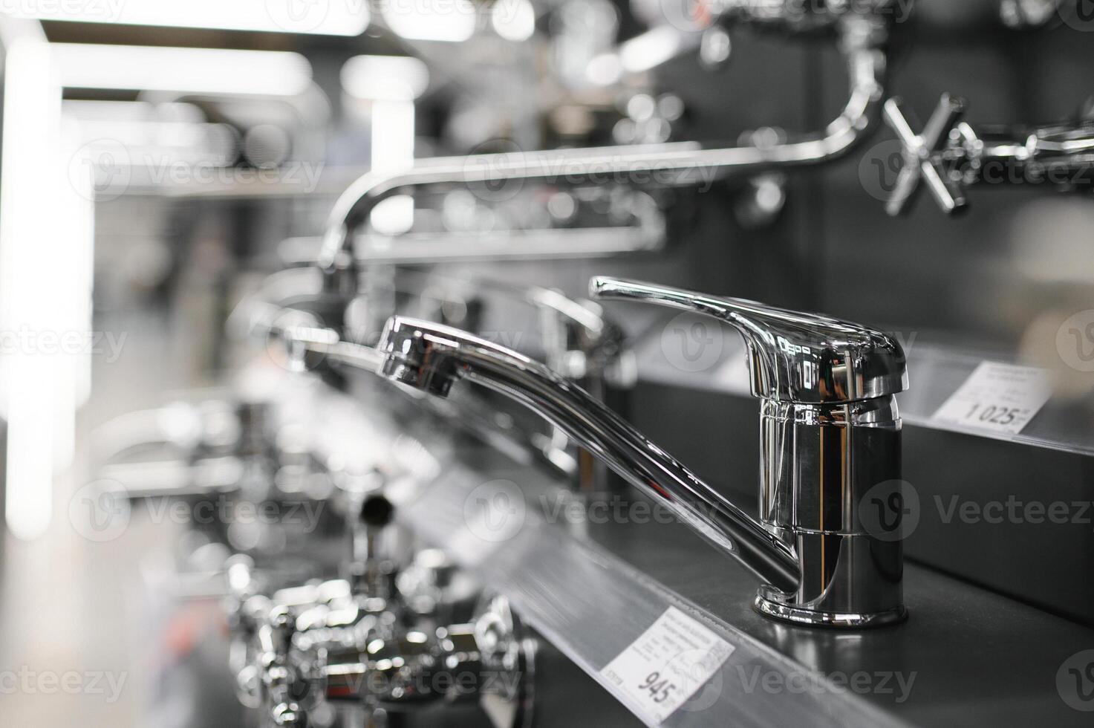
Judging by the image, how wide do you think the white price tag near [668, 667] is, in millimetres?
39
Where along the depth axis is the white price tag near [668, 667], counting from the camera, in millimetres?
529
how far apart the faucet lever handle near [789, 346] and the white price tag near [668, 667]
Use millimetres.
114
